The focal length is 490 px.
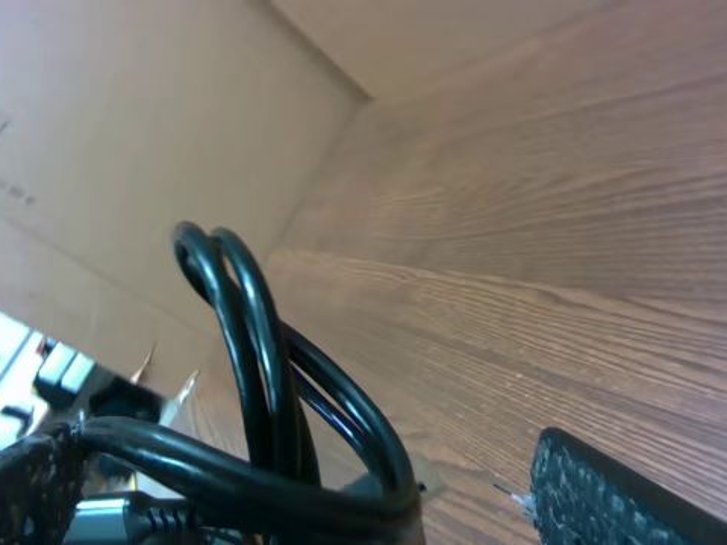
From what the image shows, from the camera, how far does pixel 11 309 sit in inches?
31.44

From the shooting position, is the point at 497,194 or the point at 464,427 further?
the point at 497,194

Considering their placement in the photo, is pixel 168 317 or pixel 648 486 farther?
pixel 168 317

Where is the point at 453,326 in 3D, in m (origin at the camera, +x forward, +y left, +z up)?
(0.501, -0.088, -0.053)

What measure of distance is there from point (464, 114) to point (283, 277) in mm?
411

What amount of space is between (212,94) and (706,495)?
0.943m

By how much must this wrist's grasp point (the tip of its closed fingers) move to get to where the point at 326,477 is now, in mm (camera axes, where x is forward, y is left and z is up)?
(422, 30, -181)

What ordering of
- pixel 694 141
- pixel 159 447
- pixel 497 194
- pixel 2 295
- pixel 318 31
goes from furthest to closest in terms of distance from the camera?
pixel 318 31
pixel 2 295
pixel 497 194
pixel 694 141
pixel 159 447

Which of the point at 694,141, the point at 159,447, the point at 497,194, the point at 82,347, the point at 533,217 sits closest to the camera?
the point at 159,447

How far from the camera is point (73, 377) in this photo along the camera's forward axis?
1.305 m

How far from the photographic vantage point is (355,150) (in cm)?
97.2

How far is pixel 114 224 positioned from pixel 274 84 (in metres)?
0.431

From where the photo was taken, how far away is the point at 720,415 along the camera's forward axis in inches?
11.83

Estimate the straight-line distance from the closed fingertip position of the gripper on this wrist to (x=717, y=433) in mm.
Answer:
296

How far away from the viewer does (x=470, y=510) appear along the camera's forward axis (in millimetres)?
379

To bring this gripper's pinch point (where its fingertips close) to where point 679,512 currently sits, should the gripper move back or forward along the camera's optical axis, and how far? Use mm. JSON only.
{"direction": "back", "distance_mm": 28}

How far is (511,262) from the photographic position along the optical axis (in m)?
0.490

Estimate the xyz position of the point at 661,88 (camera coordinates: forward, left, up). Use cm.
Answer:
(47.1, -26.9, 16.7)

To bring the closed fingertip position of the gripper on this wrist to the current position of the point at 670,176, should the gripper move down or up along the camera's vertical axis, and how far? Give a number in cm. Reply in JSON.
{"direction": "up", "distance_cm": 11.1}

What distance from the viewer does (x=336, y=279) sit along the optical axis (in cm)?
73.6

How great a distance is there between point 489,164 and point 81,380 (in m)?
1.266

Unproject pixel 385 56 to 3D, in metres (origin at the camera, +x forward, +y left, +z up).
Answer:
(0.906, -0.038, 0.396)

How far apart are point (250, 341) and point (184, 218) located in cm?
88.2

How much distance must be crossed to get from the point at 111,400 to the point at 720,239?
11.197 feet

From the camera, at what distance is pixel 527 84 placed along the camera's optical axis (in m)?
0.640

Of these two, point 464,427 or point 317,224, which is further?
point 317,224

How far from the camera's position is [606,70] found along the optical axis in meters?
0.542
